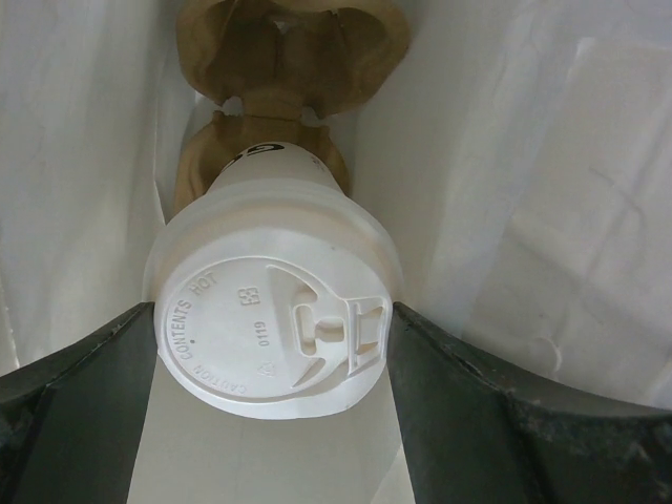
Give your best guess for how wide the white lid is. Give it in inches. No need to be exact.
3 in.
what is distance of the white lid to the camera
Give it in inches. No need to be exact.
5 in.
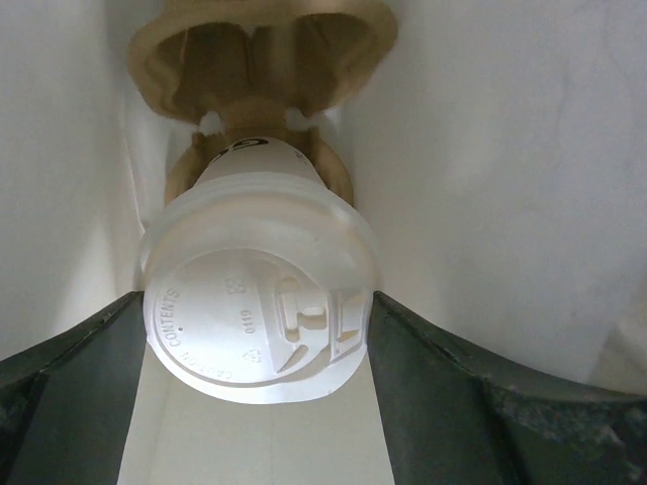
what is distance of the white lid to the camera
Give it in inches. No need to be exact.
5 in.
